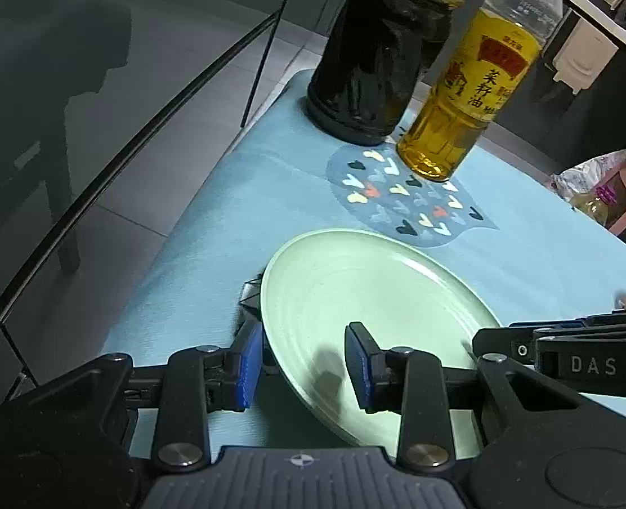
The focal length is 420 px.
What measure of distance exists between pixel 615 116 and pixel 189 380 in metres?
1.936

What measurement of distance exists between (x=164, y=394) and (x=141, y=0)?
29.0 centimetres

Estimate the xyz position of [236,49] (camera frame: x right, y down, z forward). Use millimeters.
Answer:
(-116, -311, 583)

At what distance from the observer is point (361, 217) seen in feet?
0.903

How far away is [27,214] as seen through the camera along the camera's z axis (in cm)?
23.7

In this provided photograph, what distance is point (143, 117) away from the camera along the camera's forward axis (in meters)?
0.373

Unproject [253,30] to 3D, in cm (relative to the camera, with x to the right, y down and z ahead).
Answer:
(-9.7, -36.6, 62.0)

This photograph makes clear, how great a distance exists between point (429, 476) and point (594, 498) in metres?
0.027

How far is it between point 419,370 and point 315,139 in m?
0.245

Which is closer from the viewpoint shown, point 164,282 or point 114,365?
point 114,365

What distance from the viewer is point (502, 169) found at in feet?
1.323

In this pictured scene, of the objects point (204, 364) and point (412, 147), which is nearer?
point (204, 364)

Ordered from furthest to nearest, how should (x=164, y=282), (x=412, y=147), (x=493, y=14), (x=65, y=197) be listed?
(x=412, y=147) > (x=65, y=197) > (x=493, y=14) > (x=164, y=282)

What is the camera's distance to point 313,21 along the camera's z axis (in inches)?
54.96

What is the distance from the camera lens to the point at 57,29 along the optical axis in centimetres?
17.7

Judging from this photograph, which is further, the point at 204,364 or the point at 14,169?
the point at 14,169

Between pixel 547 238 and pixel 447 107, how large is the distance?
0.552ft

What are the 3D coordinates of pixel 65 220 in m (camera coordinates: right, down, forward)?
(-0.202, -0.025, 0.302)

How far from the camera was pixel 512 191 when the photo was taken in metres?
0.383

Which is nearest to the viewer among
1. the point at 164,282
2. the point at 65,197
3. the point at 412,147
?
the point at 164,282

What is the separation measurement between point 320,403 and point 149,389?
75mm

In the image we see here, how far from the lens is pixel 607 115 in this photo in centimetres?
139.1

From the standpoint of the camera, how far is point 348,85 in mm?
291
